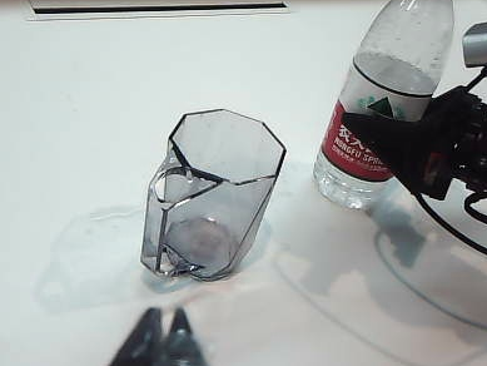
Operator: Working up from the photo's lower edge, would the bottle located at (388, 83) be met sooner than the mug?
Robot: no
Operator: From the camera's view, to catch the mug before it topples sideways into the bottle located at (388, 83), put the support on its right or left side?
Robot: right
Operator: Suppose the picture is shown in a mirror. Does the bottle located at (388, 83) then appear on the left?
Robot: yes
